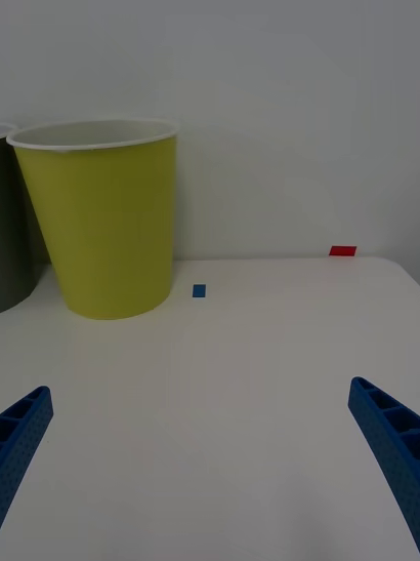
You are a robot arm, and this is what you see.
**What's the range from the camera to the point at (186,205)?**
It's roughly 641 millimetres from the lens.

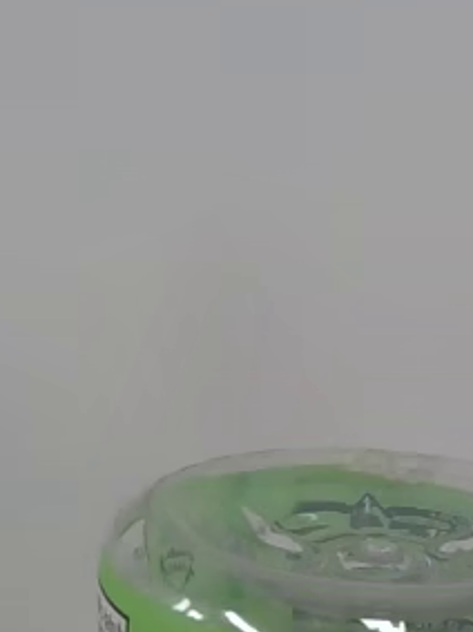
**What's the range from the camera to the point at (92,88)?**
It's roughly 293 millimetres from the lens.

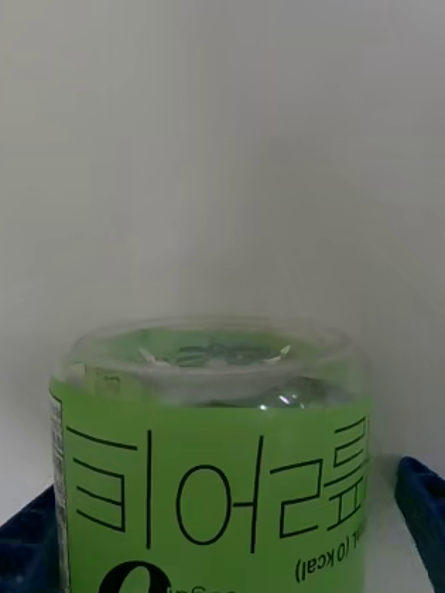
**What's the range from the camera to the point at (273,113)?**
It's roughly 133 millimetres from the lens.

